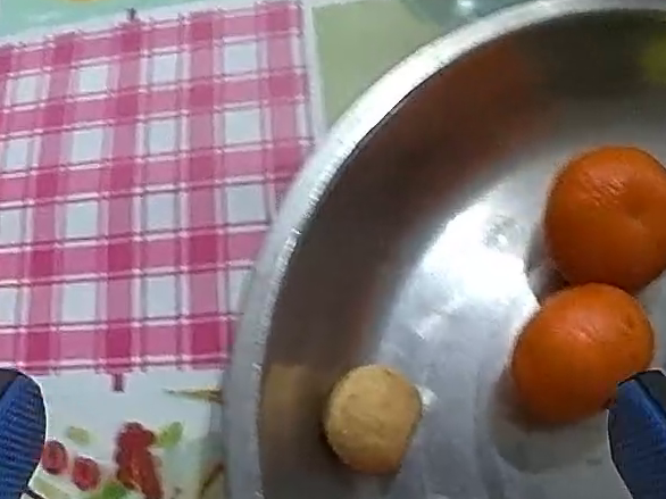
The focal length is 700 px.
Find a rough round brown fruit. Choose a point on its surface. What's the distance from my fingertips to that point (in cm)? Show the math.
Where the fingertips would meet: at (328, 372), depth ~ 12.9 cm
Rough round brown fruit: at (372, 412), depth ~ 15.9 cm
Forward = object depth - fingertip depth = 15.9 - 12.9 = 3.0 cm
Right of the fingertips ~ 1.1 cm
Down from the fingertips ~ 1.8 cm
Total distance = sqrt(forward**2 + right**2 + down**2) = sqrt(3.0**2 + 1.1**2 + 1.8**2) = 3.7 cm
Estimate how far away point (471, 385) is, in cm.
18.0
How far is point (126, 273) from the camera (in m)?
0.201
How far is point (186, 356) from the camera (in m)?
0.190
